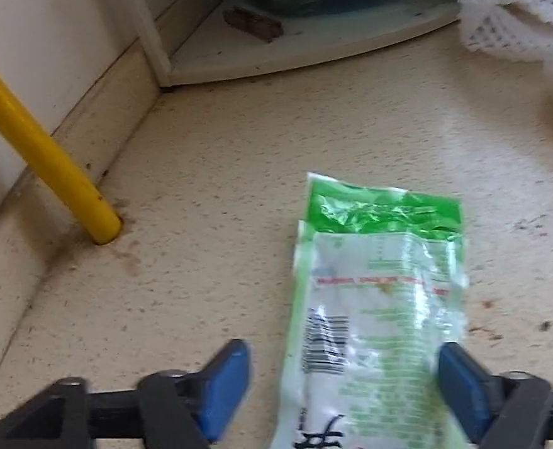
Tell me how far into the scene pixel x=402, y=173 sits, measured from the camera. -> 22.4 cm
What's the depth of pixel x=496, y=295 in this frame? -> 17.1 cm
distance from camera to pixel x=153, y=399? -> 9.1 cm
